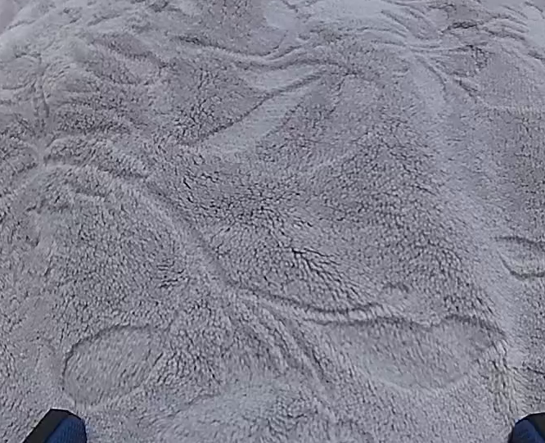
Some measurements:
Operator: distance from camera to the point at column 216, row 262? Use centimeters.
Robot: Around 11.9cm.
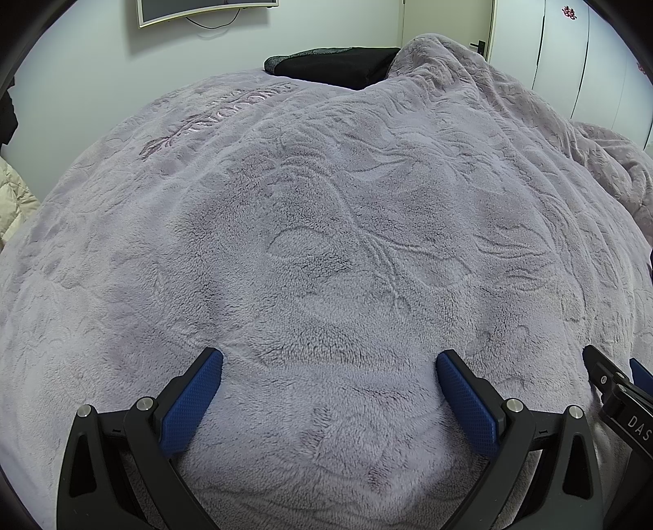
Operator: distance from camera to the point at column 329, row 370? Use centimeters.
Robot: Around 8.0cm.
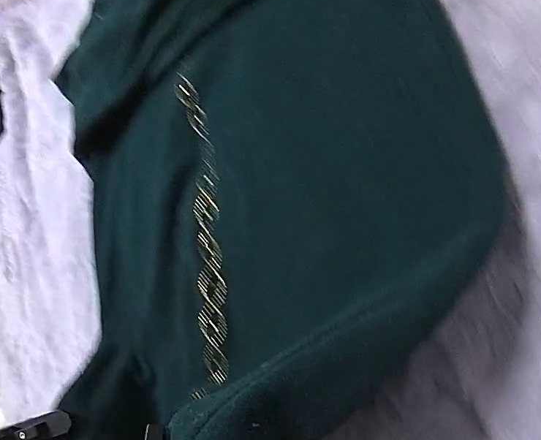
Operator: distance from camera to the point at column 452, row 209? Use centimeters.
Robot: Around 18.8cm.
